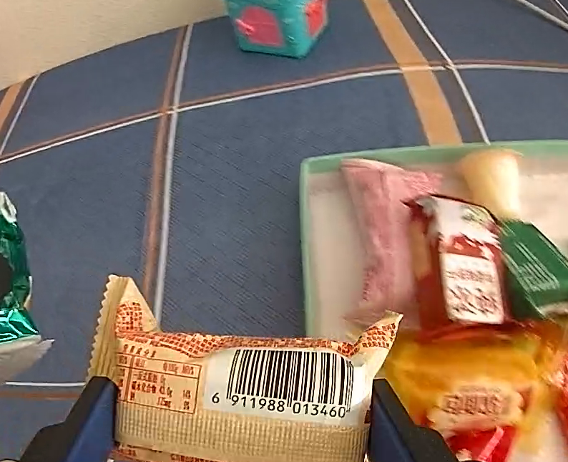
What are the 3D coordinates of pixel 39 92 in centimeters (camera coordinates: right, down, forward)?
(-27.1, -16.4, 42.7)

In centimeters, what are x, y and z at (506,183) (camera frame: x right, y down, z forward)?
(13.2, -3.0, 23.7)

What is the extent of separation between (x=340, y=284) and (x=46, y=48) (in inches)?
17.15

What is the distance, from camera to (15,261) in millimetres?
132

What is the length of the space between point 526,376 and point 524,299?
0.037m

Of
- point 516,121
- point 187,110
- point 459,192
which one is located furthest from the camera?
point 187,110

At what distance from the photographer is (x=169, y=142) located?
333 millimetres

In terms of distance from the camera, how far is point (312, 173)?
0.271 metres

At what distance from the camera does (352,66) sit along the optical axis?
1.152ft

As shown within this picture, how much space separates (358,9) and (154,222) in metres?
0.301

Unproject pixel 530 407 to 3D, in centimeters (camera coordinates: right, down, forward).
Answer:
(10.7, 7.1, 15.5)

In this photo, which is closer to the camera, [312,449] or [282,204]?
[312,449]

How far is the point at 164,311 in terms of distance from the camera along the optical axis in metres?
0.258

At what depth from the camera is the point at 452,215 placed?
0.201 meters

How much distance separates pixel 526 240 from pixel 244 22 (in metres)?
0.289

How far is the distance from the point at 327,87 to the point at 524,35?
0.219 meters

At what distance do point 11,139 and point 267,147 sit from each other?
0.281 metres

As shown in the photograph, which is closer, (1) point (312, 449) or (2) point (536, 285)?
(1) point (312, 449)

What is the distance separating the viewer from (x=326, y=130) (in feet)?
1.029

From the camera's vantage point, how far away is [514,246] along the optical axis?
207mm

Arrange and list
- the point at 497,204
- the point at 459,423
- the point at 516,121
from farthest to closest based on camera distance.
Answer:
the point at 516,121
the point at 497,204
the point at 459,423

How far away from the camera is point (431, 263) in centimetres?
19.5

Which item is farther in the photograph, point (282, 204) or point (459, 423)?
point (282, 204)
